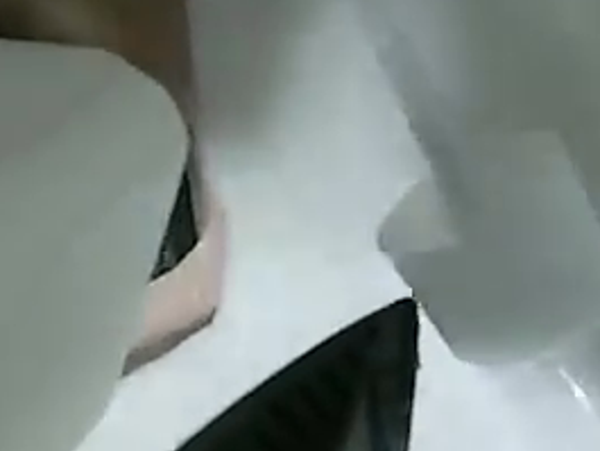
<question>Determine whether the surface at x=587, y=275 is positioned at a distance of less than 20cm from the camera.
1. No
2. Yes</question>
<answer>2</answer>
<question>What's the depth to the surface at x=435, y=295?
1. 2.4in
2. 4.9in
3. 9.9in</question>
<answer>2</answer>
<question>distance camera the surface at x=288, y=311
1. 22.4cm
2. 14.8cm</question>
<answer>2</answer>
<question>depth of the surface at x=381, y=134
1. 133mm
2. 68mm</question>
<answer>1</answer>
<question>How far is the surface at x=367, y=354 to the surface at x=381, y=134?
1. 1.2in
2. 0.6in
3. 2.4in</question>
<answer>1</answer>
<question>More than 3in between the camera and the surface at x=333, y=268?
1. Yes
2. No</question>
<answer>1</answer>
